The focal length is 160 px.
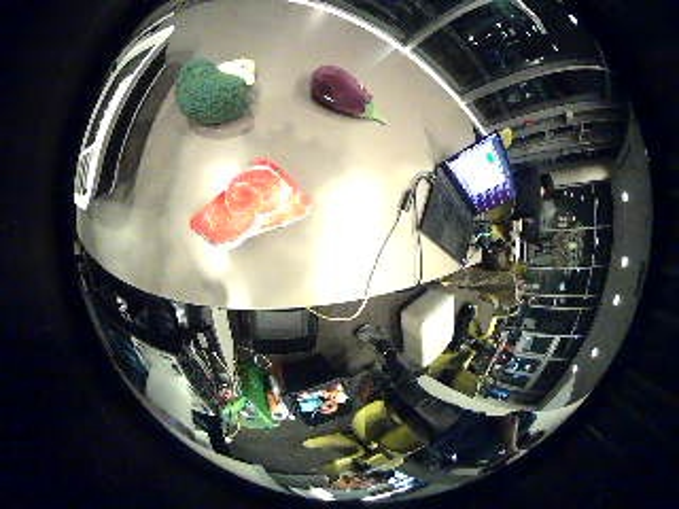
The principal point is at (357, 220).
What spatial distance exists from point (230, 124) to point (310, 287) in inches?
13.34

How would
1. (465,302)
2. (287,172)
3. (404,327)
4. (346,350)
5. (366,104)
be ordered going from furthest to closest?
(465,302), (404,327), (346,350), (366,104), (287,172)

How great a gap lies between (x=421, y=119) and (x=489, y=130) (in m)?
3.299

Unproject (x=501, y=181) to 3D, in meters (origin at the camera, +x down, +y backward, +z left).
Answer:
(-0.124, -0.472, -0.544)

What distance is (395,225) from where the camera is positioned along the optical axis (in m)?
0.393

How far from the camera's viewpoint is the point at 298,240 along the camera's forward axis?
271mm

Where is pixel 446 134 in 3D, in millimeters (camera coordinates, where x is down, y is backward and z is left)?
(-344, -597, -378)

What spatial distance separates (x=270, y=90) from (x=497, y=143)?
636 millimetres

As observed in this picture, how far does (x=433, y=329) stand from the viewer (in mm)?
1038

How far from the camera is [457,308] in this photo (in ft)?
6.013

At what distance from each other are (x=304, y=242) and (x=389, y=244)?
0.667ft

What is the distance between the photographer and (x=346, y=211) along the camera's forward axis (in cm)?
32.7

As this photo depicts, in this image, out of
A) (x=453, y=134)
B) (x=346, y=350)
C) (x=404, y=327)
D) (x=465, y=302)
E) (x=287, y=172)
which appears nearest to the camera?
(x=287, y=172)

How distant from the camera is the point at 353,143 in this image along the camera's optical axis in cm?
34.5

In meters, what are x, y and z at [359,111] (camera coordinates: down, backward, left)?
(-0.222, -0.310, 0.001)

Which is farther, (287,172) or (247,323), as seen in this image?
(247,323)

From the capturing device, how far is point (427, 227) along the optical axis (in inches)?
17.40

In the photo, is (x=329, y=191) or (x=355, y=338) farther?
(x=355, y=338)

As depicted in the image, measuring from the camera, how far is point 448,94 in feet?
2.292

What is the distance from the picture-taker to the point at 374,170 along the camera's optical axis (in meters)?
0.372

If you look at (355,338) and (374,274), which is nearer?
(374,274)

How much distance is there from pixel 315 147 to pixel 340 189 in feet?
0.329

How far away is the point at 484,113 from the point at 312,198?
12.734 feet
